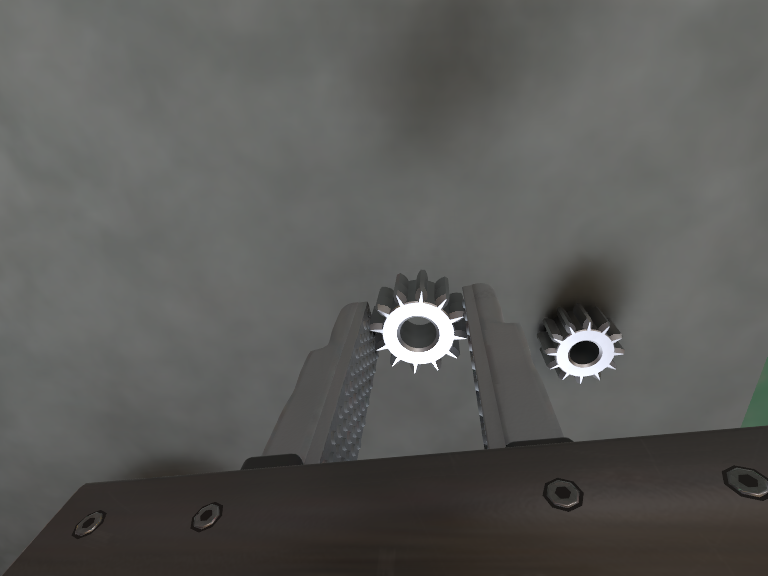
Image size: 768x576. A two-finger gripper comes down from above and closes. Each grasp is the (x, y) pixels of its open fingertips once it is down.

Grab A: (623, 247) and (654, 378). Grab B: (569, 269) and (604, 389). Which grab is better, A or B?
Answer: B

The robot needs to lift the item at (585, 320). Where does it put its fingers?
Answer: [[520, 361], [635, 309]]

